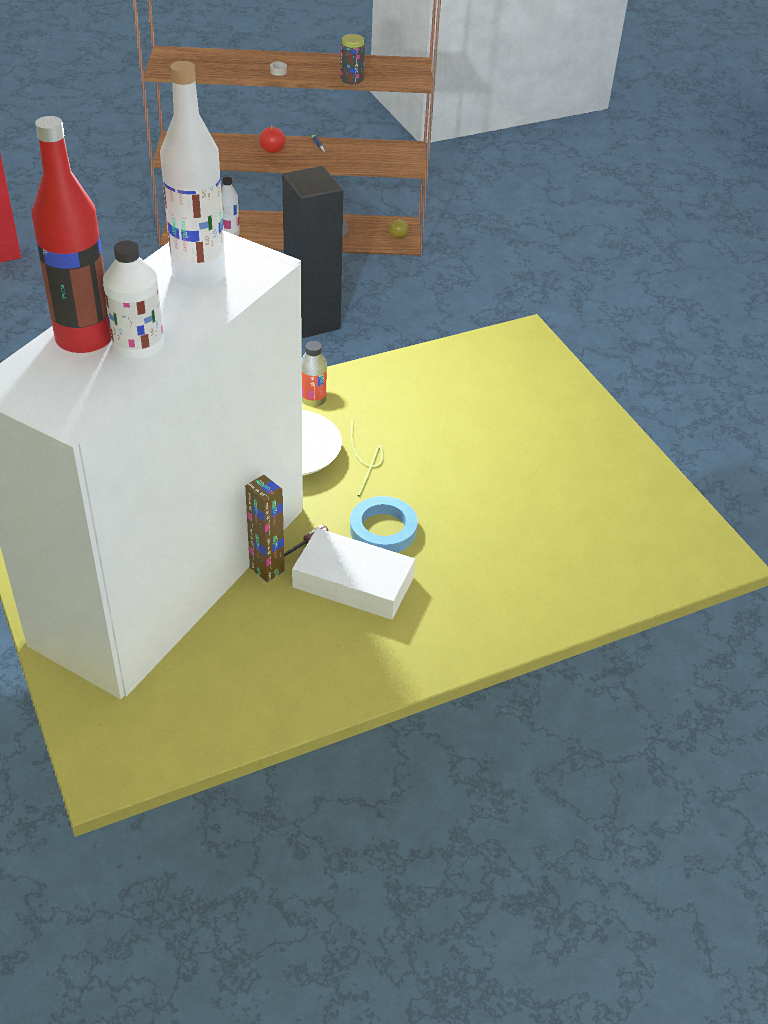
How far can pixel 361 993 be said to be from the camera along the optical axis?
2.14 meters

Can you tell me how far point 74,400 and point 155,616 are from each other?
0.41 meters

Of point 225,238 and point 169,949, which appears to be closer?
point 225,238

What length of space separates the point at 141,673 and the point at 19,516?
331mm

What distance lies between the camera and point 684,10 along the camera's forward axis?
17.410 feet

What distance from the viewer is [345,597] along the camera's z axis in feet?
6.30

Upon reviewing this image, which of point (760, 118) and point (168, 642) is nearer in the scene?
point (168, 642)

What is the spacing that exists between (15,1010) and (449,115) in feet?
10.86

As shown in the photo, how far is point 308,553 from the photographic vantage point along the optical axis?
194.5 cm

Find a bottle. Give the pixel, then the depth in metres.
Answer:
(192, 188), 1.564 metres

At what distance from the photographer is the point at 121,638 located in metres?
1.71

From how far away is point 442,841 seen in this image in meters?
2.36

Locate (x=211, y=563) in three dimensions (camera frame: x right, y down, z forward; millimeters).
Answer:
(-267, 80, 1857)

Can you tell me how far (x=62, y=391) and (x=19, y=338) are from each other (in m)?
2.07

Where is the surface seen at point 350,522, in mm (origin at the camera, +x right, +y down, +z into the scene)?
(-57, 18, 2031)

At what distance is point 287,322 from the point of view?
1762 mm

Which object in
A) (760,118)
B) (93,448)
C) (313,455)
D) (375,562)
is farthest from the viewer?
(760,118)

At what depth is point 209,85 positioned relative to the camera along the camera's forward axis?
460.5 cm
